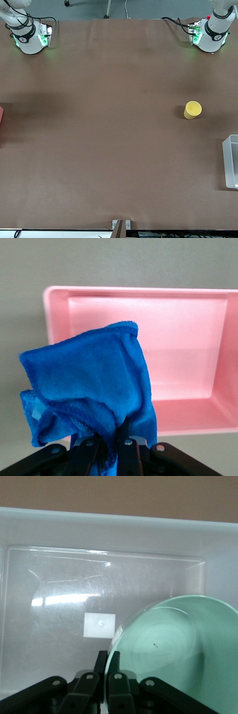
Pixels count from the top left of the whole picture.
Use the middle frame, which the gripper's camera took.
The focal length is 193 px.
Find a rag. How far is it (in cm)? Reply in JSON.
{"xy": [90, 386], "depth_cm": 13.4}
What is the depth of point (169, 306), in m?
0.360
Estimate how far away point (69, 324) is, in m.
0.353
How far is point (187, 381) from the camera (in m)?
0.416
